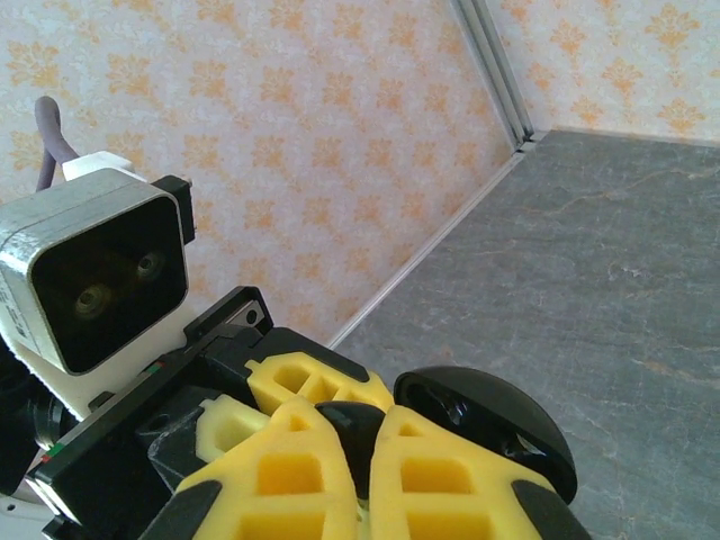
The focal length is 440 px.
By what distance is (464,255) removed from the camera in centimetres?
69.3

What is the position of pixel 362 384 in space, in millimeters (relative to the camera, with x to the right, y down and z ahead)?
(-1, 38, 141)

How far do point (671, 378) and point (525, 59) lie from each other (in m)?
0.543

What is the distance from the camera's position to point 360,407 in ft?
0.294

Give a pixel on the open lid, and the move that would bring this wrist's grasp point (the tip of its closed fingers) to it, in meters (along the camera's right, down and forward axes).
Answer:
(495, 422), offset (0.029, 0.000, 0.006)

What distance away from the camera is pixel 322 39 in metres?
0.629

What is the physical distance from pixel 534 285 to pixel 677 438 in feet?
0.780

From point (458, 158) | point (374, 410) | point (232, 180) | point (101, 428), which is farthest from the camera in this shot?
point (458, 158)

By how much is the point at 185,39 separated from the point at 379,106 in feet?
0.975

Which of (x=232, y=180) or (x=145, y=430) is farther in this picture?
(x=232, y=180)

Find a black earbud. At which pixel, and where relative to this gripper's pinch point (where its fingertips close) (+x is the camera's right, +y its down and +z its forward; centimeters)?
(351, 442), offset (-0.3, -0.4, -1.6)

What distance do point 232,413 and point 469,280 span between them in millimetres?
563

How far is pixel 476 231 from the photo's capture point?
0.714 m

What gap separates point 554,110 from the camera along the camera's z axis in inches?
29.87

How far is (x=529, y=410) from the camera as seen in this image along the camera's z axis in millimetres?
102

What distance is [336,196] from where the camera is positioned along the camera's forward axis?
72.8 cm

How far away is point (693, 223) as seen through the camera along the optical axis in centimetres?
51.5

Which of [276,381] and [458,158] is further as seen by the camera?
[458,158]

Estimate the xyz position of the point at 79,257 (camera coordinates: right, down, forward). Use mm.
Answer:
(-67, -2, 102)
